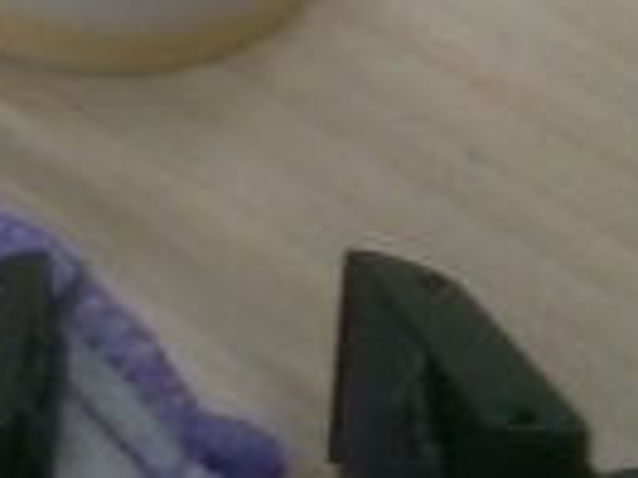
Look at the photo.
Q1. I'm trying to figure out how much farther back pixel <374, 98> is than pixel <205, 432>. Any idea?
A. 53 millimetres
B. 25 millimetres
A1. B.

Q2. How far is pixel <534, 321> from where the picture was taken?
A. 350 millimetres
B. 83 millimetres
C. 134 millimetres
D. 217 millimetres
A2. C.

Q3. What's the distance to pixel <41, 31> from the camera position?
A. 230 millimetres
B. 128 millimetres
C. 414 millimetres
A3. B.

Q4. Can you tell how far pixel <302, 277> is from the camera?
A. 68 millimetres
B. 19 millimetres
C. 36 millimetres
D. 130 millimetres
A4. D.

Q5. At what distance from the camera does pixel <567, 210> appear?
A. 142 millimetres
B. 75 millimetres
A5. A.

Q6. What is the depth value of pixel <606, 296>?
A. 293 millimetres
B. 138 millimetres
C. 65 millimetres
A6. B.

